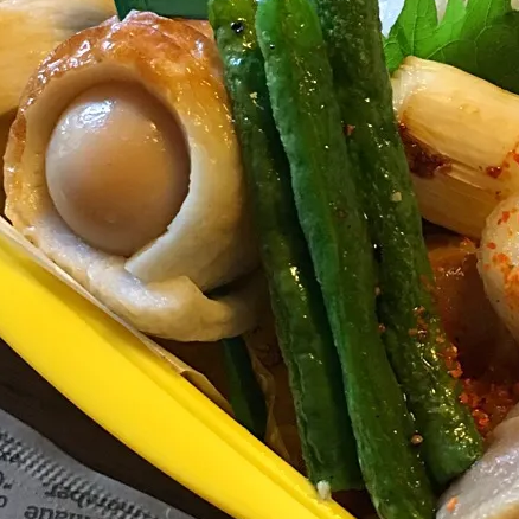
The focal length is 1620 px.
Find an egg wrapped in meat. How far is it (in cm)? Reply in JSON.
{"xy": [139, 177], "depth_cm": 20.0}
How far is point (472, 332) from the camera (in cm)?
20.8
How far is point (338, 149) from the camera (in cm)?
19.6
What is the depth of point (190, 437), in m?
0.194
